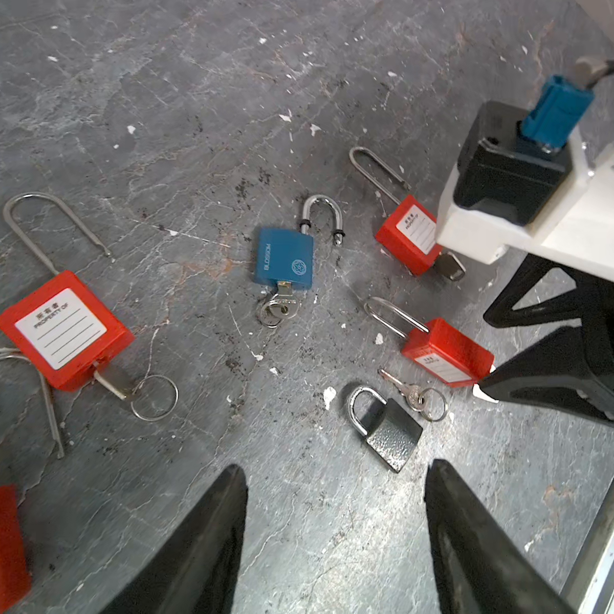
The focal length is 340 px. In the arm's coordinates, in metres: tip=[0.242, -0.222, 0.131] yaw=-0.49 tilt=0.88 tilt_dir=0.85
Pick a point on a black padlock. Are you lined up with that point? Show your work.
Black padlock: pixel (394, 433)
Where the gripper would land if lowered straight down: (278, 465)
Offset right in the image ≈ 0.070 m
Offset up in the image ≈ 0.016 m
Image right, in the arm's axes = (cos(yaw), sin(yaw)) = (cos(-0.49), sin(-0.49)) = (0.882, -0.471)
Image up, in the arm's axes = (-sin(yaw), cos(yaw)) = (0.471, 0.882)
Move = offset right · image right + offset up · image up = 0.070 · (0.882, -0.471) + 0.016 · (0.471, 0.882) = (0.069, -0.019) m
New position = tip + move = (0.242, -0.222) + (0.069, -0.019) = (0.311, -0.241) m
Distance to move = √(0.069² + (-0.019)²) = 0.072 m
Lined up (within 0.02 m)? 0.072 ≥ 0.02, so no
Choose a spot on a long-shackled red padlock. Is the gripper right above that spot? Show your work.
Long-shackled red padlock: pixel (404, 235)
Where the gripper would land if lowered straight down: (278, 465)
Offset right in the image ≈ 0.081 m
Offset up in the image ≈ 0.142 m
Image right, in the arm's axes = (cos(yaw), sin(yaw)) = (cos(-0.49), sin(-0.49)) = (0.882, -0.471)
Image up, in the arm's axes = (-sin(yaw), cos(yaw)) = (0.471, 0.882)
Move = offset right · image right + offset up · image up = 0.081 · (0.882, -0.471) + 0.142 · (0.471, 0.882) = (0.138, 0.087) m
New position = tip + move = (0.242, -0.222) + (0.138, 0.087) = (0.380, -0.135) m
Distance to move = √(0.138² + 0.087²) = 0.163 m
Lined up (within 0.02 m)? 0.163 ≥ 0.02, so no
